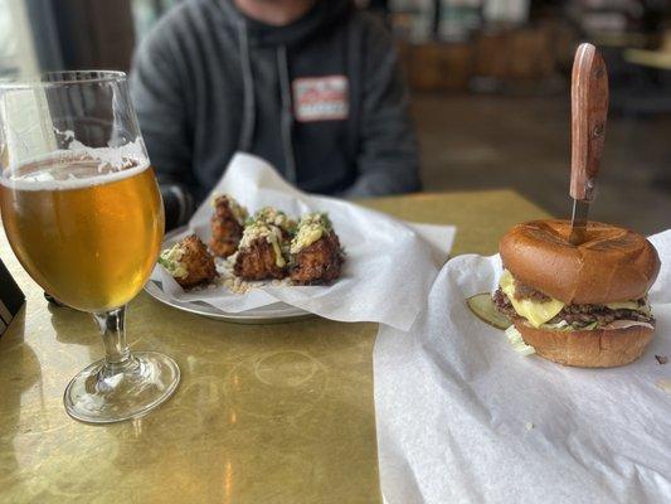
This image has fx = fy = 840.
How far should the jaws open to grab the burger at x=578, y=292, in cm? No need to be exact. Around 12 cm, I'd say.
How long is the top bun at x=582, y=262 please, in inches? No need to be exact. It's 5 in long.
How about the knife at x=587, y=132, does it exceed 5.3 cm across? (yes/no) No.
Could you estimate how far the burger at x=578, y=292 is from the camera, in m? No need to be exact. Approximately 0.61 m.
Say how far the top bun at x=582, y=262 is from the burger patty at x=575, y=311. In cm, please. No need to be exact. They're about 4 cm apart.
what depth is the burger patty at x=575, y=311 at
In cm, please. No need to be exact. Depth: 63 cm.
